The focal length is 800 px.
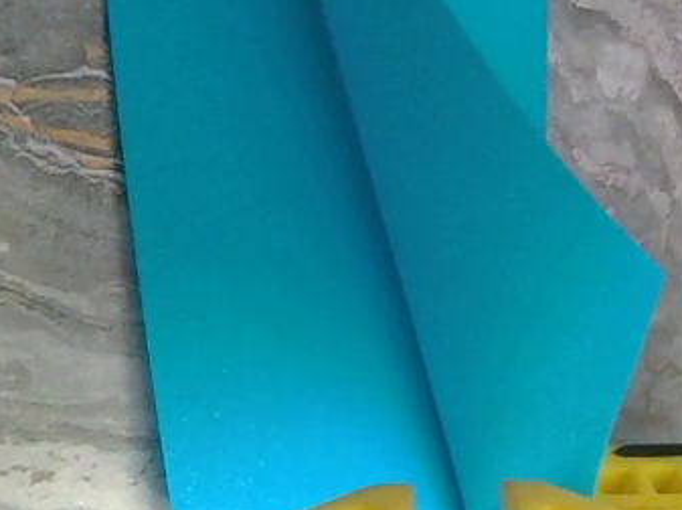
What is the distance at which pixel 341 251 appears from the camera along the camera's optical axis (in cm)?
13.6

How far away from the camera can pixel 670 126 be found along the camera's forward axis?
21.4cm

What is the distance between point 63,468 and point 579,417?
0.09m

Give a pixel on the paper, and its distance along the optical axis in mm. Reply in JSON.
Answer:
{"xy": [332, 187], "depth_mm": 133}

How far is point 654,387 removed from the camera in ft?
0.74

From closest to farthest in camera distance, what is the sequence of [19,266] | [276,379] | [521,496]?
[521,496], [19,266], [276,379]

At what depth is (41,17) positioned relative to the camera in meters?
0.11

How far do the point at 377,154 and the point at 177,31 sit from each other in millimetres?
35

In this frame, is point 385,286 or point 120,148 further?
point 385,286

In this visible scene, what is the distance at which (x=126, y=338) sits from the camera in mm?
121

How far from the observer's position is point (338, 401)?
0.14m

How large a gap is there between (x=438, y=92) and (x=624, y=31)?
97 mm

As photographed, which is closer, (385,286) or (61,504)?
(61,504)

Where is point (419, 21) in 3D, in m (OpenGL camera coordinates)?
(0.012, 0.035, -0.118)

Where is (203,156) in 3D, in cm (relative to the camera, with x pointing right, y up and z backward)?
(-2.0, 1.5, -12.1)

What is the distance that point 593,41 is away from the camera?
0.605 ft

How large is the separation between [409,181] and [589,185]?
8.2cm

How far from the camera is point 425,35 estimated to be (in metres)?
0.12
